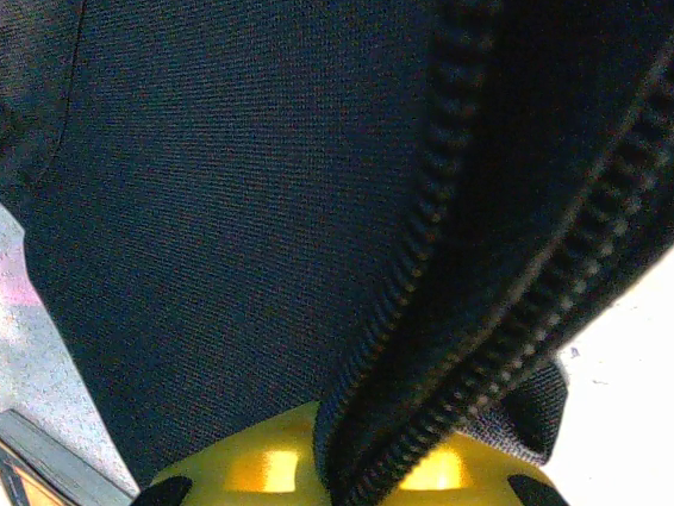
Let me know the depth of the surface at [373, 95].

12.9 centimetres

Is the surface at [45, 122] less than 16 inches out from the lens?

yes

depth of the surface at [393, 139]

12.7 centimetres

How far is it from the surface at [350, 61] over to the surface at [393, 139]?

2.6 centimetres

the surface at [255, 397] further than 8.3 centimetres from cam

yes

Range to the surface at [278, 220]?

15.2 centimetres

